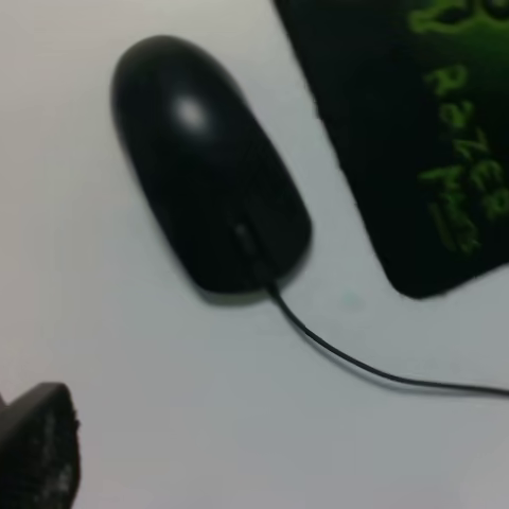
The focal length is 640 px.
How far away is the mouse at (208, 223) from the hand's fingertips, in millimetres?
152 millimetres
